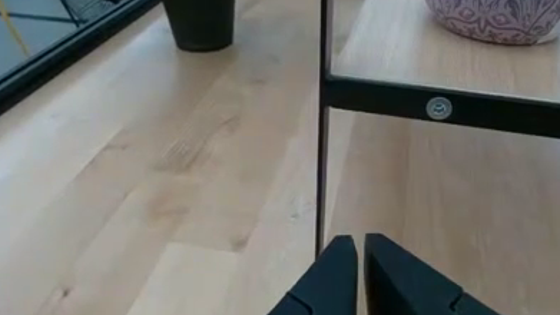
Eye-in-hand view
- Tell me the distance between the camera and point 20,123. Use m. Tell me briefly.
- Point 20,123 is at a depth of 0.407 meters.
- What's the distance between point 181,112 and point 135,235 (m)? Use a full sentence.
- A straight line from point 181,112 to point 135,235 would be 0.150 meters long.
- Camera-to-point 135,235 range (m)? Use a full sentence.
- The estimated depth of point 135,235 from the camera is 0.300 meters.
- What distance is point 467,232 from the camera at (m)? Tell me briefly.
- Point 467,232 lies at roughly 0.292 meters from the camera.
- Where along the depth axis is point 371,201, counting from the camera (m)? Use a full sentence.
- From the viewpoint of this photo, point 371,201 is 0.319 meters away.
